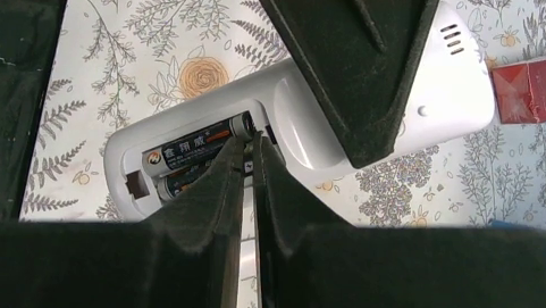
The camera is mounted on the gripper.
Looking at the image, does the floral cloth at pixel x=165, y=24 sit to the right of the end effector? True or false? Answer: false
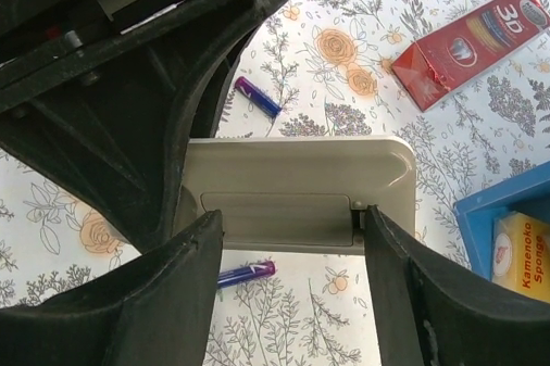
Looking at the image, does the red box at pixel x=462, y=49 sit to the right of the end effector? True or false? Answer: true
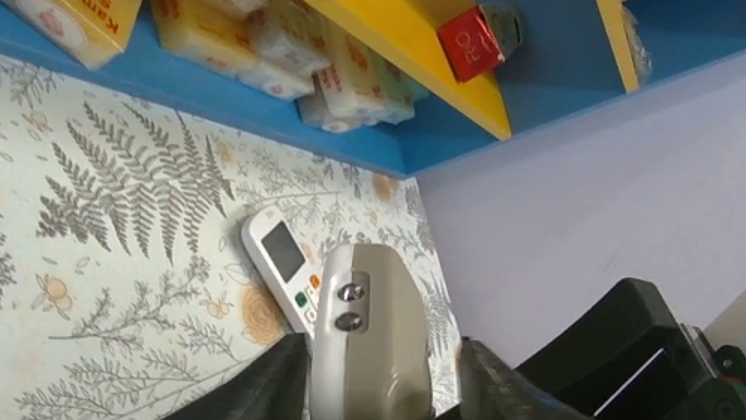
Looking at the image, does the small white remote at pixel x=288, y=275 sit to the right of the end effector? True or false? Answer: false
